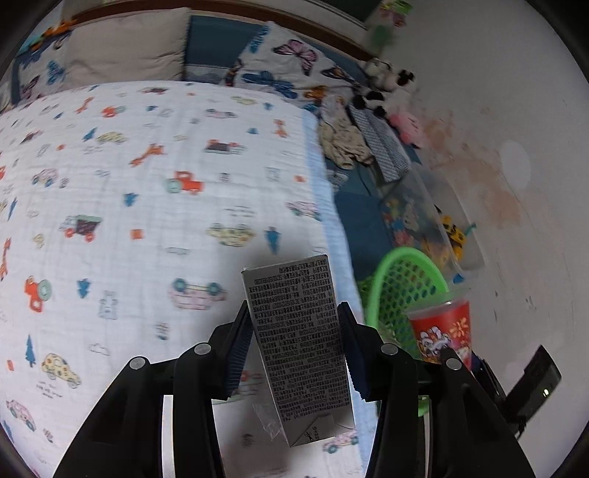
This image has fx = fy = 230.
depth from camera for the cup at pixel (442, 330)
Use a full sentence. The distance between the lens and the cup at pixel (442, 330) is 20.0 centimeters.
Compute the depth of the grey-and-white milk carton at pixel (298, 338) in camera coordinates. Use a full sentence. The camera's distance to the grey-and-white milk carton at pixel (298, 338) comes out to 9.9 centimeters.
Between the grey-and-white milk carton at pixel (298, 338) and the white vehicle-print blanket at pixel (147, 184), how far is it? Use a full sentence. The straight-line distance between the white vehicle-print blanket at pixel (147, 184) and the grey-and-white milk carton at pixel (298, 338) is 23.2 centimeters.
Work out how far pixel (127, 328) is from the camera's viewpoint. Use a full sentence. Measured from the camera, pixel (127, 328) is 14.9 centimeters away.
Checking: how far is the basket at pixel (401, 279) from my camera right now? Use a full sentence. The scene depth at the basket at pixel (401, 279) is 40.4 centimeters.
